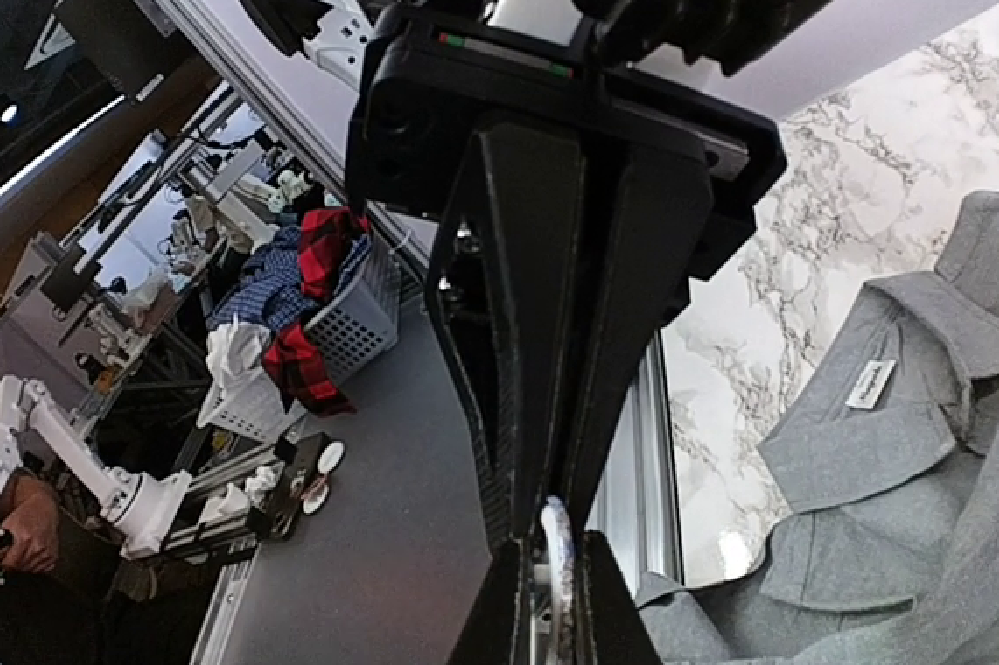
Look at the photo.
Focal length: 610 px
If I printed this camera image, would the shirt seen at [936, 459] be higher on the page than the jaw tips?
yes
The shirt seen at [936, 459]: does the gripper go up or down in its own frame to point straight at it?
down
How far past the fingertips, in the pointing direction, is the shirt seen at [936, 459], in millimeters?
99 mm
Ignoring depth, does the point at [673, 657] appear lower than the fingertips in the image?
yes
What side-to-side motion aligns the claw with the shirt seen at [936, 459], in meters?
0.183 m to the right
